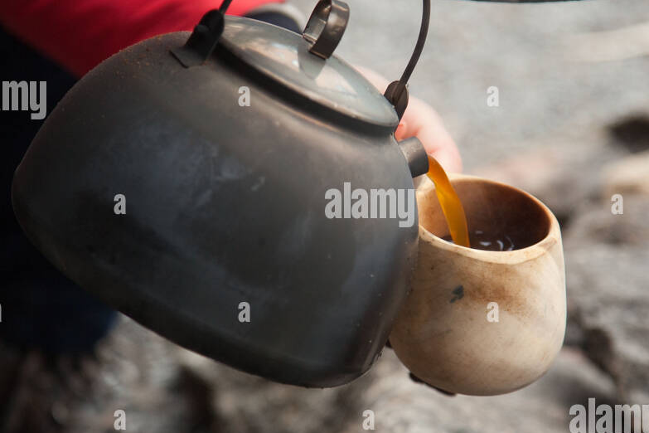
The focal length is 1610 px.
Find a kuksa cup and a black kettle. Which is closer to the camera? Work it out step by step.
Kuksa cup: at (483, 294), depth ≈ 69.1 cm
Black kettle: at (234, 194), depth ≈ 59.0 cm
Depths: 59.0 < 69.1
Closer: black kettle
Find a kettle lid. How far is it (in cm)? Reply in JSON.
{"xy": [309, 63], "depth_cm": 62.1}
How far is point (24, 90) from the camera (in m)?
1.02
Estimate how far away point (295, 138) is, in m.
0.60
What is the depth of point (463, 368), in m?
0.71
